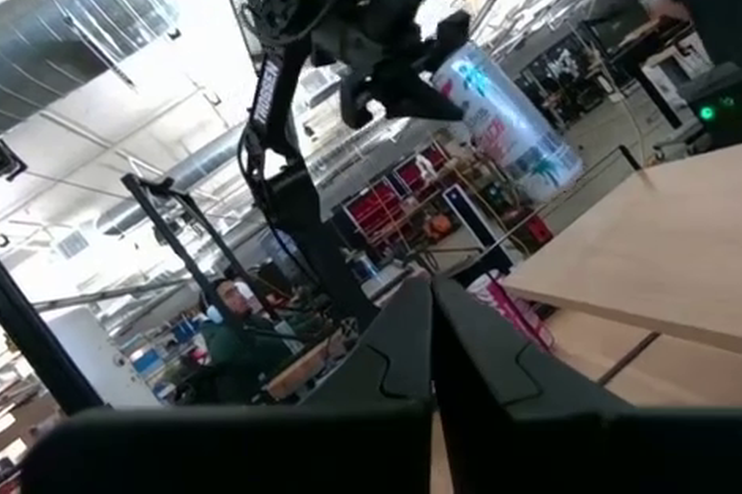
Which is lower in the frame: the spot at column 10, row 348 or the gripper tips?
the spot at column 10, row 348
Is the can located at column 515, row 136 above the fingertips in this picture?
yes
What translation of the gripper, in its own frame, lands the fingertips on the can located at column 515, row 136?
right 0.105 m, down 0.045 m and forward 0.356 m
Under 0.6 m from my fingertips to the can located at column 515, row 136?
yes
